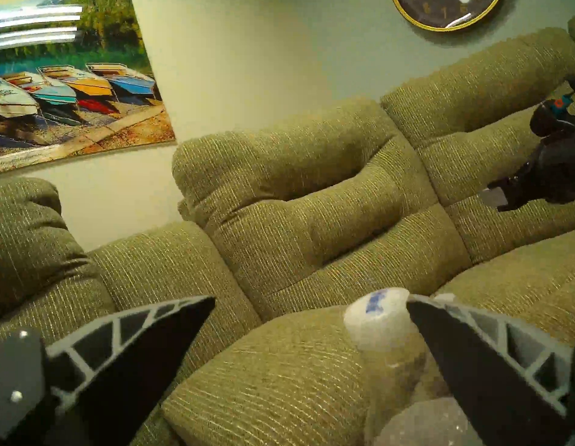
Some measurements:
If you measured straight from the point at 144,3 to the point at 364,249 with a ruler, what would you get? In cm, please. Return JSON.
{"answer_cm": 136.0}

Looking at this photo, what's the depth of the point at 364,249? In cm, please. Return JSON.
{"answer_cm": 78.2}

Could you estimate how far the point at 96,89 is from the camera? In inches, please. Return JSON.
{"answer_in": 37.6}

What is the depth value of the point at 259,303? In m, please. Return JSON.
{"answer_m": 0.721}

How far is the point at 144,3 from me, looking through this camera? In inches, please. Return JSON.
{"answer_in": 44.7}

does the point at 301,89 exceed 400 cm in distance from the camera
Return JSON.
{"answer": false}

